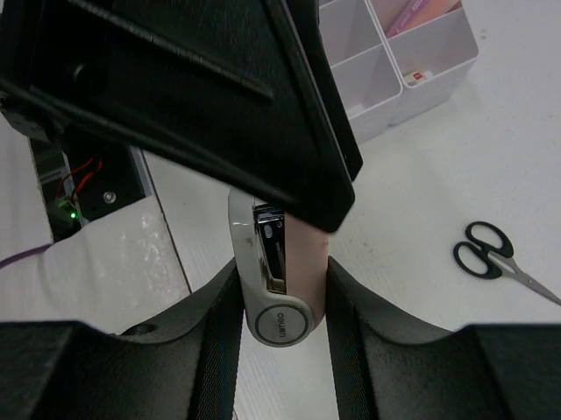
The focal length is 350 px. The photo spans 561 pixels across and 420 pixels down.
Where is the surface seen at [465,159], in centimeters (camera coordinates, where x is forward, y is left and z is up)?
(39.0, -20.2, 6.4)

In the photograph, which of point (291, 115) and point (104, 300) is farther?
point (104, 300)

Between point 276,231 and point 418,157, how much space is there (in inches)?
12.72

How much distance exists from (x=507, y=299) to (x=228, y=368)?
342 mm

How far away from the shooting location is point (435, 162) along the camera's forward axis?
1.283 feet

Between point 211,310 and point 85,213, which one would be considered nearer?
point 211,310

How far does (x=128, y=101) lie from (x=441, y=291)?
34.5cm

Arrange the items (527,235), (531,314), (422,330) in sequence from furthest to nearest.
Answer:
(527,235)
(531,314)
(422,330)

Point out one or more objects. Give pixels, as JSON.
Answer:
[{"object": "clear organiser box", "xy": [386, 66]}]

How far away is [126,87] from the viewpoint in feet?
0.261

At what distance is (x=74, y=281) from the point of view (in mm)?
363

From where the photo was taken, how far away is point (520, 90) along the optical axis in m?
0.415

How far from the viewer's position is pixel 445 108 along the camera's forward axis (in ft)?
1.352

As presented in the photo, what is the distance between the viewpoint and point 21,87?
0.074m

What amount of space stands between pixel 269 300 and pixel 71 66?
0.092m

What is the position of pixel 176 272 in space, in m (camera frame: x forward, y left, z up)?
(0.361, 0.116, -0.060)

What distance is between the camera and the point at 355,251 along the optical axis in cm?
36.4

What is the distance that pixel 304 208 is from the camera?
0.087 meters
